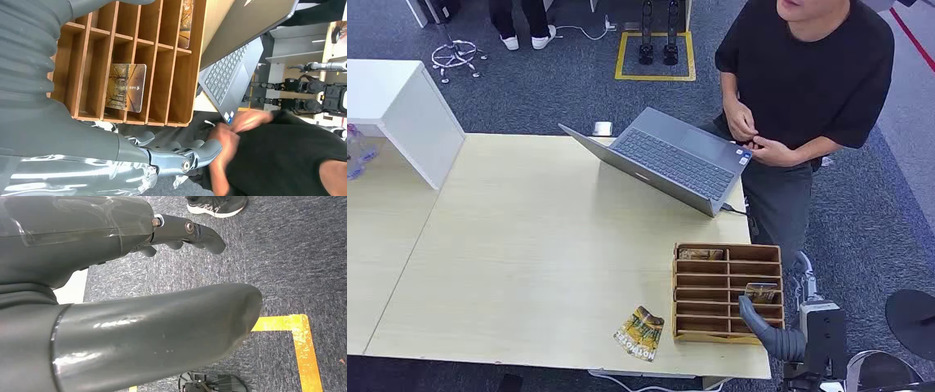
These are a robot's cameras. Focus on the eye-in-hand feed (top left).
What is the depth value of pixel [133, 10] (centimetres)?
21
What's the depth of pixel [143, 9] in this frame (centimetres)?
24
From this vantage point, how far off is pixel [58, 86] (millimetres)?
217
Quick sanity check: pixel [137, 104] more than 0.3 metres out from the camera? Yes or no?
No
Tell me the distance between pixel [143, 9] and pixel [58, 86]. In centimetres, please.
15
